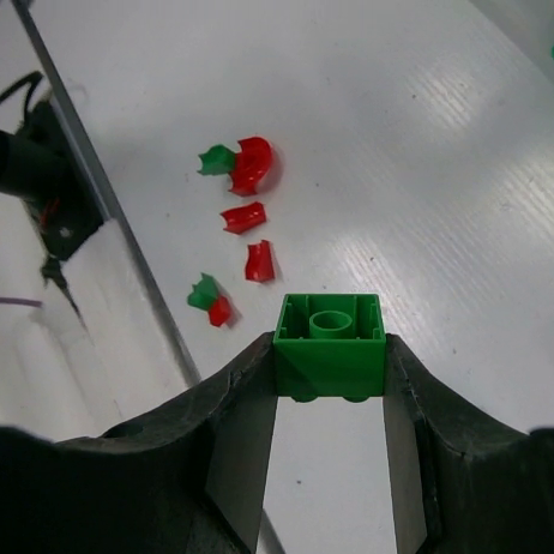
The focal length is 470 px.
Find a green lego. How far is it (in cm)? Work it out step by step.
Pixel: (329, 336)
Edges: (275, 347), (384, 347)
Size in pixels = 384 - 275 = 109 px
Actual size ~ 3.0 cm
Depth = focal length * actual size / size in pixels = 470 * 3.0 / 109 = 12.9 cm
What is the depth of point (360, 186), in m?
0.35
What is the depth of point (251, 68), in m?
0.41
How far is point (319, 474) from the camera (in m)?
0.35
